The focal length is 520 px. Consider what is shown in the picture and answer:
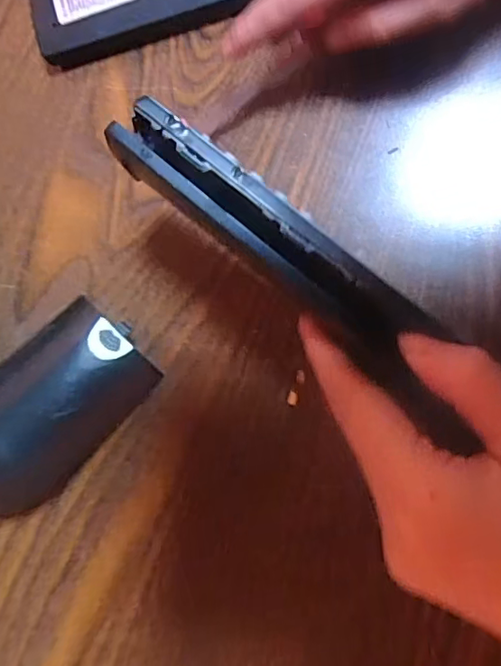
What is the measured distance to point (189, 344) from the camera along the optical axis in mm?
251

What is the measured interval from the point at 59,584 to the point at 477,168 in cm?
24.4

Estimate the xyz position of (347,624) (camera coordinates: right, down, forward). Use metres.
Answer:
(0.043, 0.102, 0.235)

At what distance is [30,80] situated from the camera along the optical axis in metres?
0.272

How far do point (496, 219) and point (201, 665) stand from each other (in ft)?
0.692

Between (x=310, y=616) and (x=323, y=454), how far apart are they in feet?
0.185

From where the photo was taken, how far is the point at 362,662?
233mm

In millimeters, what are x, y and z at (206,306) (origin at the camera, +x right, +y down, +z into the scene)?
(-17, -18, 249)

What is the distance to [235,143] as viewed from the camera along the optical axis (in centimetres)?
24.8

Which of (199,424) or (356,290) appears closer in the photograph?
(356,290)

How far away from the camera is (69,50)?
9.97 inches

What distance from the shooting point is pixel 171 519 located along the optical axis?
9.92 inches

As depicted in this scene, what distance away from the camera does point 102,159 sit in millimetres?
262

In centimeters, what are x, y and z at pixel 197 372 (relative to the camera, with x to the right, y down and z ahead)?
(-1.9, 1.0, 25.0)

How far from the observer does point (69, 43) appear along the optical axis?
252 millimetres

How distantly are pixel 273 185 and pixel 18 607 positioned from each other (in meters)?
0.194

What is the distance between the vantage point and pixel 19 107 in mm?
273

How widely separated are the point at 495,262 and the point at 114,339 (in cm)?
16.7

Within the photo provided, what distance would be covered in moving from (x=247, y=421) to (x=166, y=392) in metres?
0.037
